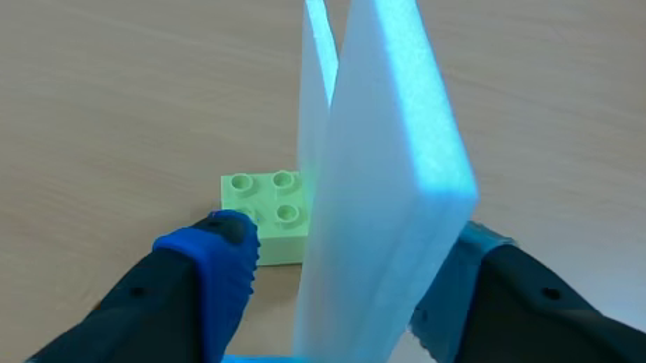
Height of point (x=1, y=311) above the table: 0.0 cm
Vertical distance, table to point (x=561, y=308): 10.1 cm
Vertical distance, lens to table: 18.3 cm
